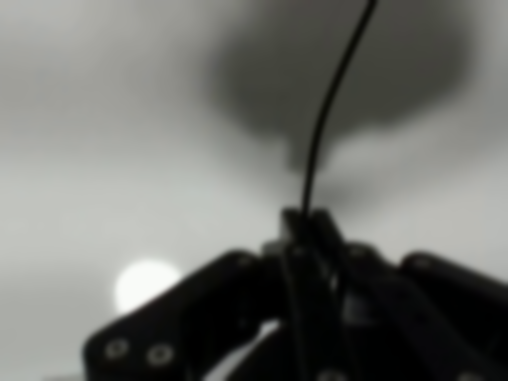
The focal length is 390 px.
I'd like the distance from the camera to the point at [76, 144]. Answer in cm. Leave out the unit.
20.6

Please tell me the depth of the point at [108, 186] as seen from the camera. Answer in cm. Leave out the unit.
21.4

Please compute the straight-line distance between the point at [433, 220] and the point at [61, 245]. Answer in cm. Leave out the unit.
21.8

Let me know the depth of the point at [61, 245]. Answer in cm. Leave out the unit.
21.9

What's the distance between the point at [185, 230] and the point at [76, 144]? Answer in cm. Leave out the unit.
7.5

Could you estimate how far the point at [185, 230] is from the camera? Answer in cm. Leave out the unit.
22.3

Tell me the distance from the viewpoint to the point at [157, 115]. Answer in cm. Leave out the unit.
20.6

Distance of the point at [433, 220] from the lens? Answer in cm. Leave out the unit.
23.5

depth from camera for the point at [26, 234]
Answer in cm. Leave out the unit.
21.6

